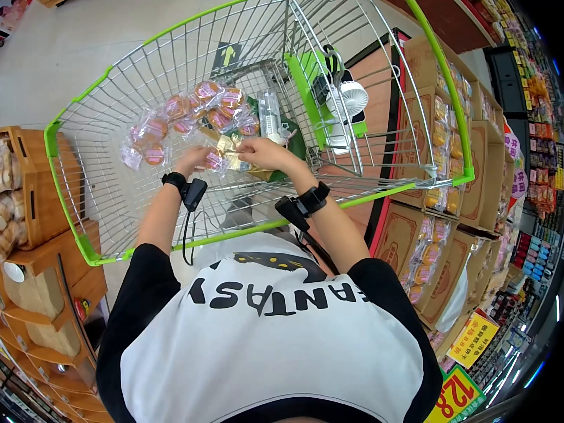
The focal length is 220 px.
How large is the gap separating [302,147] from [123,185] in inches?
27.04

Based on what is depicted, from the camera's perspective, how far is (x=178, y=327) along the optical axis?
164 mm

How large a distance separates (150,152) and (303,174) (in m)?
0.578

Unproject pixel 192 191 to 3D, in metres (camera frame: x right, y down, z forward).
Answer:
(-0.187, -0.041, 0.429)

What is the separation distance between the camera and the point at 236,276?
0.236 metres

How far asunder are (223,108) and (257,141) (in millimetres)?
383

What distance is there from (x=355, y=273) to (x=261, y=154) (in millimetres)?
255

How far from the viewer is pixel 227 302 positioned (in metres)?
0.201

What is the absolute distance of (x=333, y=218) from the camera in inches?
13.75

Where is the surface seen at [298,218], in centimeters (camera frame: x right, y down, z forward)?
(2.9, 1.2, 38.3)

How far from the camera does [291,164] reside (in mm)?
344

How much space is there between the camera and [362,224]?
2.436 feet

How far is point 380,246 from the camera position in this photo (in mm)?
705

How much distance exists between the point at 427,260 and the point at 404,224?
0.205 meters

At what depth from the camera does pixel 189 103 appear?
0.597 meters

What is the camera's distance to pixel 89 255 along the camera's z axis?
386 millimetres

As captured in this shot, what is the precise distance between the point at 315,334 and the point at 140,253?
11.05 inches

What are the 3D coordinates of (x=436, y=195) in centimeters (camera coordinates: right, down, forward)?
(49.8, -4.4, 56.0)
